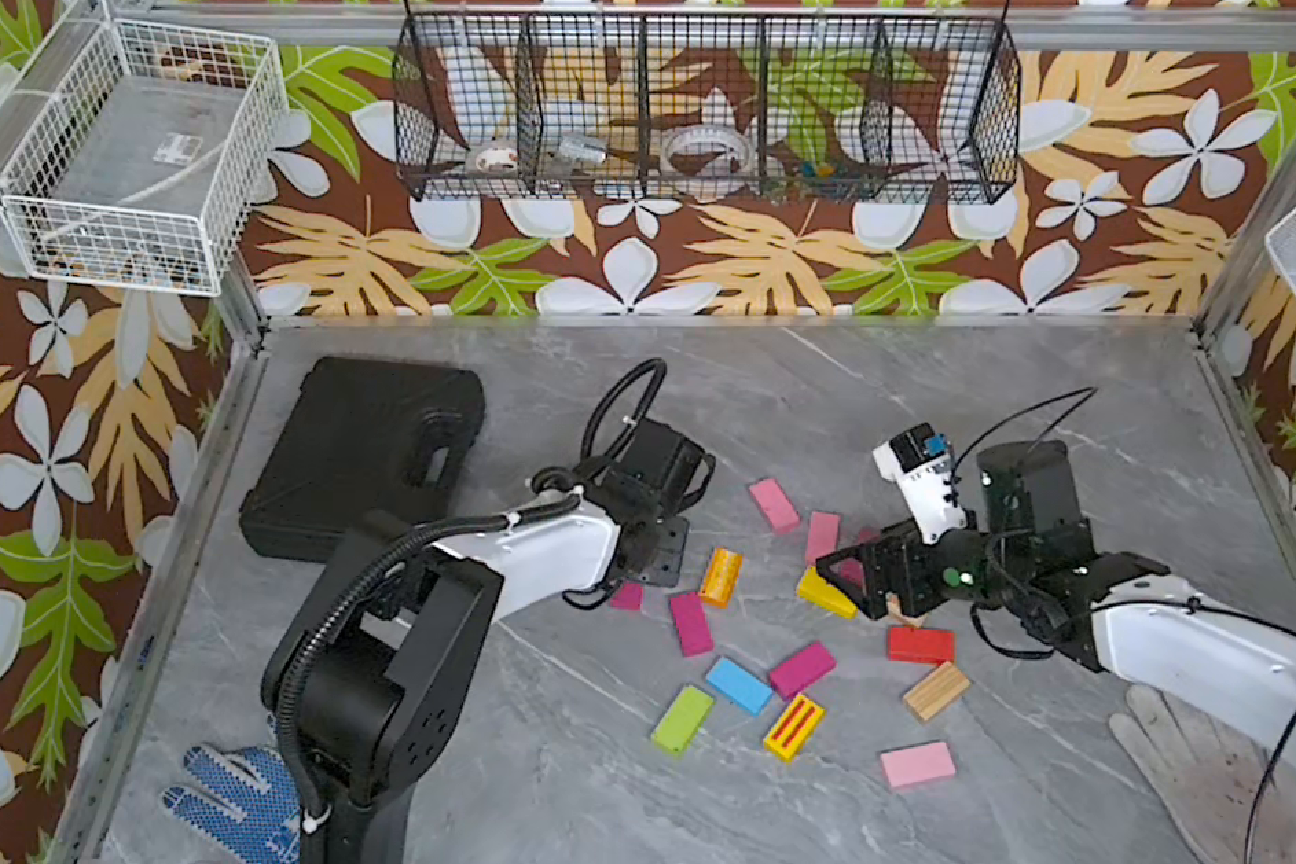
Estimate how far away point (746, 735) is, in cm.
91.1
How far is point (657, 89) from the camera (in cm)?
98.7
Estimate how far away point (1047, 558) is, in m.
0.721
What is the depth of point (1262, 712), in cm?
53.1
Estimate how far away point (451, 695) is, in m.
0.547
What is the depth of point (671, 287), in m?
1.239
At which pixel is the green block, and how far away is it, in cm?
(674, 731), 90.2 cm
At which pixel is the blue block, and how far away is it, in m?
(746, 690), 0.922 m
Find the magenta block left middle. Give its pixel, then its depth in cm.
(689, 616), 98.2 cm
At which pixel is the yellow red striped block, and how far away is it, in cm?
(796, 725), 90.0 cm
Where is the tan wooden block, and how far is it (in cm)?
(944, 683), 92.8 cm
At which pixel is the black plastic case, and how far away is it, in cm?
(344, 415), 106.2 cm
